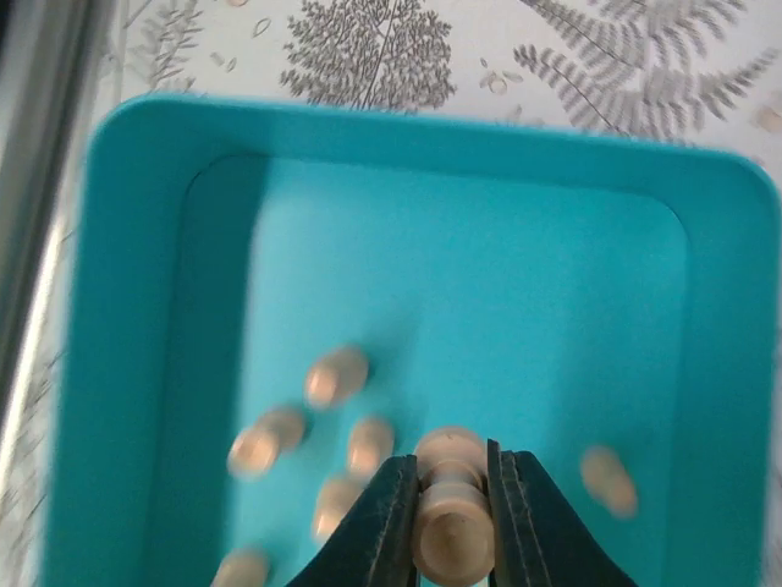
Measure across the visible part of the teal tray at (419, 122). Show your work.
True size ≈ 18.3 cm
Opposite edges: (68, 337), (772, 394)
Size in pixels = √((772 − 68)² + (394 − 337)²) = 706 px
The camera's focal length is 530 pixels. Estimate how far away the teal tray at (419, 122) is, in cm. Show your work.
Depth = focal length × true size / size in pixels = 530 × 18.3 / 706 = 13.7 cm
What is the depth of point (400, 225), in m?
0.19
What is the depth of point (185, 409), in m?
0.18
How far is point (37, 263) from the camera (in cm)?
18.7
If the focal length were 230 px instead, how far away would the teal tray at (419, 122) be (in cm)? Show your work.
Depth = focal length × true size / size in pixels = 230 × 18.3 / 706 = 6.0 cm
